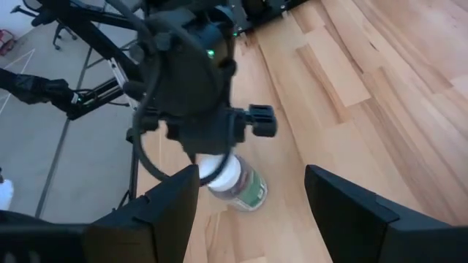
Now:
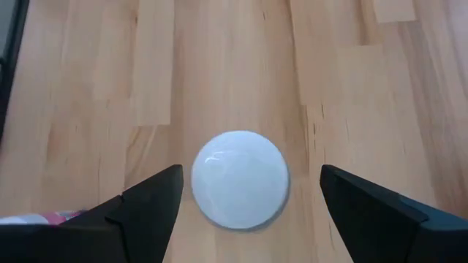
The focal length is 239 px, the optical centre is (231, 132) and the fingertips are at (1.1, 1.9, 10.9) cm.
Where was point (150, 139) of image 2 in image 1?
[217, 223]
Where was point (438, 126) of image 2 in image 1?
[413, 168]
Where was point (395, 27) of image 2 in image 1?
[359, 106]
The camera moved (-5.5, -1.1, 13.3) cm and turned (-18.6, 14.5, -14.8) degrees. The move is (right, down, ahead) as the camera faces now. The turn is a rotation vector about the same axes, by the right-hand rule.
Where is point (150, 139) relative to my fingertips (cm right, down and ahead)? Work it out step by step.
Match in image 1: (217, 223)
Lens distortion: small, but the point shifts too little to triangulate reliably
Depth ≈ 25.1 cm
Right of the camera = (x - centre x) × depth / focal length = (150 - 231) × 25.1 / 239 = -8.5 cm
Down from the camera = (y - centre y) × depth / focal length = (139 - 132) × 25.1 / 239 = 0.7 cm
From the fingertips = (right, down, depth) - fingertips = (-8.5, 0.7, 25.1) - (1.1, 1.9, 10.9) = (-9.6, -1.2, 14.2) cm
Between the fingers? no
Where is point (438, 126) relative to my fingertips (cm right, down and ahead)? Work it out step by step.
Match in image 1: (413, 168)
Lens distortion: small
With the camera's turn undone = (413, 168) rotated by (18.6, -14.5, 14.8) degrees = (326, 122)
Parallax in x = 326 - 438 = -112 px
Pixels from centre = 326 - 231 = 95 px
Depth = (focal length × move right - pixels from centre × move ahead) / parallax = (239 × (-5.5) - 95 × 13.3) / (-112) = (-1314.5 - 1263.5) / (-112) = -2578 / (-112) = 23.0 cm
Right of the camera ≈ 20.2 cm
Down from the camera ≈ -0.7 cm
From the fingertips = (right, down, depth) - fingertips = (20.2, -0.7, 23.0) - (1.1, 1.9, 10.9) = (19.1, -2.6, 12.1) cm
Between the fingers? no
